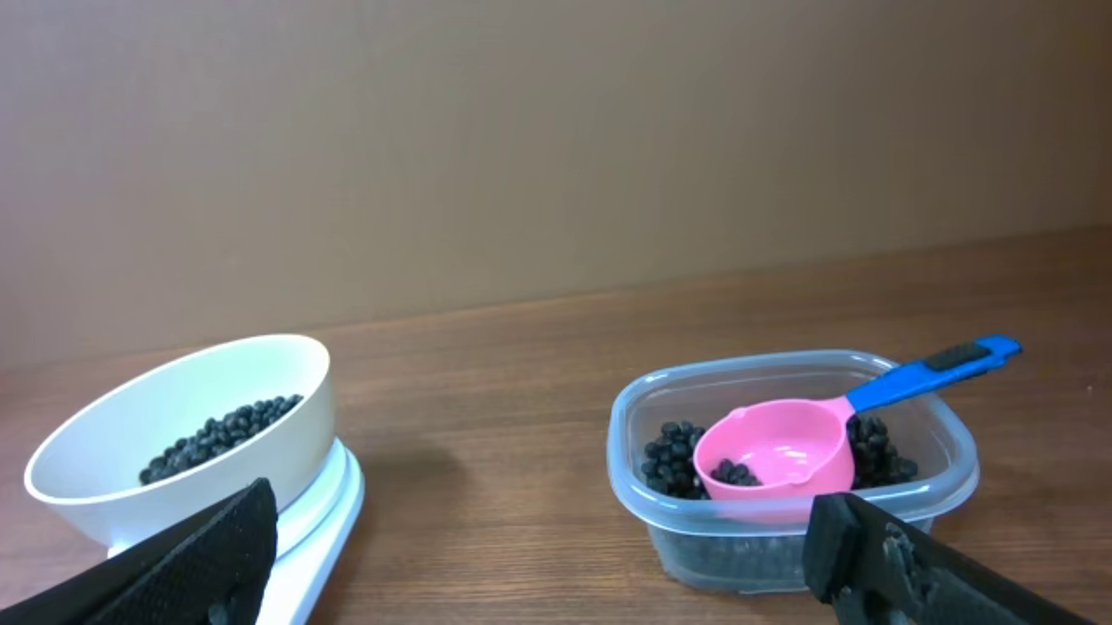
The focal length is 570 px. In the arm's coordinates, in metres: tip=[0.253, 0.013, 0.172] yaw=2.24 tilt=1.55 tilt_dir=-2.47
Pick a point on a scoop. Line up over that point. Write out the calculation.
Scoop: at (782, 434)
Going straight down, the gripper lands: below the image
Gap right in the image ≈ 0.097 m
Gap up in the image ≈ 0.163 m
Image right, in the arm's axes = (cos(yaw), sin(yaw)) = (cos(2.24), sin(2.24)) = (-0.620, 0.784)
Image up, in the arm's axes = (-sin(yaw), cos(yaw)) = (-0.784, -0.620)
Move = gap right * image right + gap up * image up = 0.097 * (-0.620, 0.784) + 0.163 * (-0.784, -0.620) = (-0.188, -0.025) m
Goal = tip + move = (0.253, 0.013) + (-0.188, -0.025) = (0.065, -0.012) m
Length of the move = sqrt((-0.188)^2 + (-0.025)^2) = 0.190 m
Lined up before moving (within 0.02 m)? 0.190 >= 0.02, so no
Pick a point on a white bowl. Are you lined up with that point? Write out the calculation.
White bowl: at (87, 462)
Going straight down, the gripper lands: below the image
Gap right in the image ≈ -0.308 m
Gap up in the image ≈ 0.197 m
Image right, in the arm's axes = (cos(yaw), sin(yaw)) = (cos(2.24), sin(2.24)) = (-0.620, 0.784)
Image up, in the arm's axes = (-sin(yaw), cos(yaw)) = (-0.784, -0.620)
Move = gap right * image right + gap up * image up = -0.308 * (-0.620, 0.784) + 0.197 * (-0.784, -0.620) = (0.037, -0.364) m
Goal = tip + move = (0.253, 0.013) + (0.037, -0.364) = (0.290, -0.351) m
Length of the move = sqrt(0.037^2 + (-0.364)^2) = 0.366 m
Lined up (within 0.02 m)? 0.366 >= 0.02, so no
